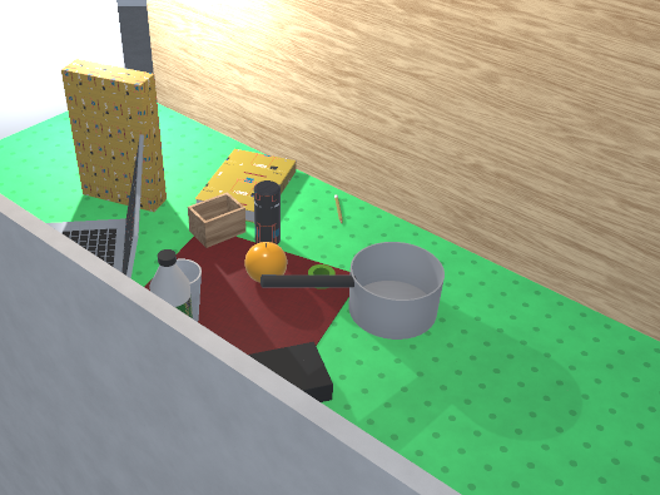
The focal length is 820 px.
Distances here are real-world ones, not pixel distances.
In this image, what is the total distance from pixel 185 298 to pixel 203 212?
1.288 ft

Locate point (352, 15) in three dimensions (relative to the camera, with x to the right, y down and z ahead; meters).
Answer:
(0.048, -0.498, 1.778)

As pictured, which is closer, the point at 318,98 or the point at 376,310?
the point at 376,310

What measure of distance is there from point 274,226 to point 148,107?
1.141 feet

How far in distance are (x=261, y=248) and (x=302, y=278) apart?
15.4 centimetres

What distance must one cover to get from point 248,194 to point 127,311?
1.02 meters

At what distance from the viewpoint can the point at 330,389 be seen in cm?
134.1

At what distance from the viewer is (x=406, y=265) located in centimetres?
158.1

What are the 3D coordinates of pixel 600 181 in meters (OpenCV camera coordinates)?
(0.512, -0.125, 1.582)

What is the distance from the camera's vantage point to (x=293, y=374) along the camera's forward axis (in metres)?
1.35

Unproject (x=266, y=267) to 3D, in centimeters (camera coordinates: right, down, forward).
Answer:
(-12.0, 3.8, 154.0)

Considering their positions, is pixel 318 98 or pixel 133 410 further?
pixel 318 98

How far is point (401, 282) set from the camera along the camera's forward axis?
1.61 m

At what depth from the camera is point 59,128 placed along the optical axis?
2039 millimetres

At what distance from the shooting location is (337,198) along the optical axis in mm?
1824

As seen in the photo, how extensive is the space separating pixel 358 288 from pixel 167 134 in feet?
2.68

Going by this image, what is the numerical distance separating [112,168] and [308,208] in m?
0.43

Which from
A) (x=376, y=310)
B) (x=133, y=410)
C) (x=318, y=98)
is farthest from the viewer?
(x=318, y=98)

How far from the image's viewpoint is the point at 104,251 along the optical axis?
5.351 ft

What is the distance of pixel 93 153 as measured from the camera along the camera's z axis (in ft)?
5.67

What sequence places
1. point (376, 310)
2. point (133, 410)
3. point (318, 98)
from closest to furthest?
point (133, 410) < point (376, 310) < point (318, 98)

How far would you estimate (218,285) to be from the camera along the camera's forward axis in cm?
157.9
